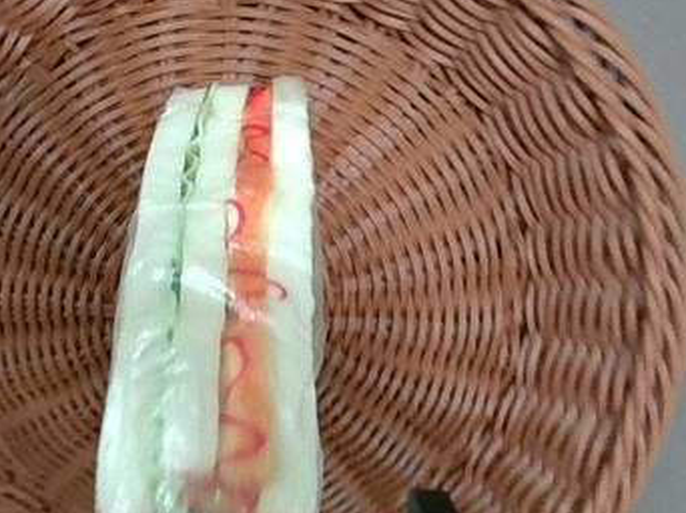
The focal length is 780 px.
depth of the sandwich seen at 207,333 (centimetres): 19.0
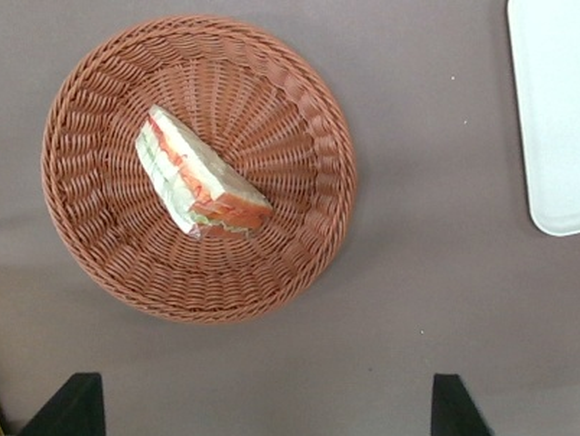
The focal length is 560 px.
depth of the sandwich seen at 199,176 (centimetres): 46.6
